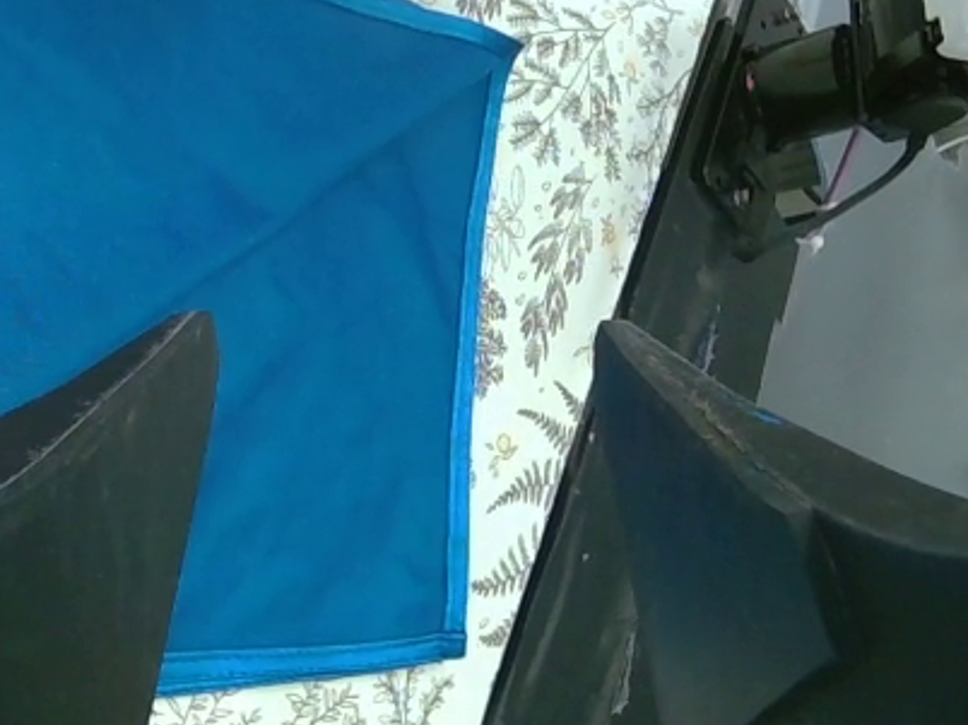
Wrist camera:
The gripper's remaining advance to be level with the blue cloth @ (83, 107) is 12.0 cm.
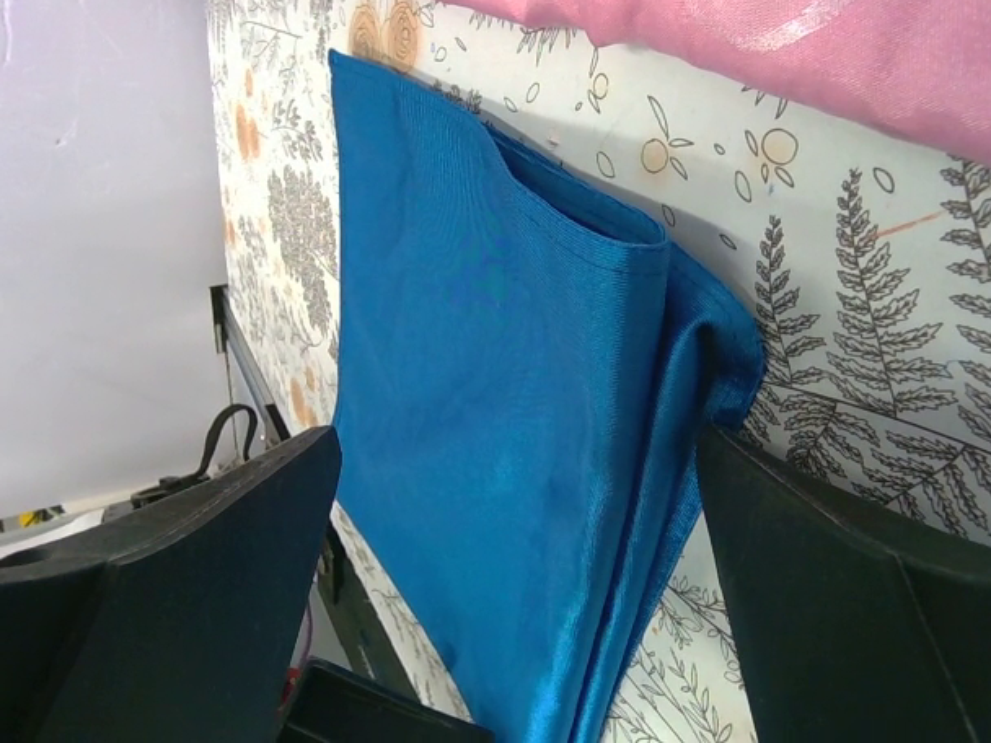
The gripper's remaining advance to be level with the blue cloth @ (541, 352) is 4.8 cm.
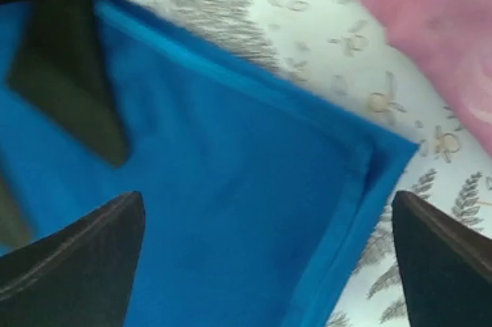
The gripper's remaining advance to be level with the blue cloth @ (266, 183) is 5.6 cm.
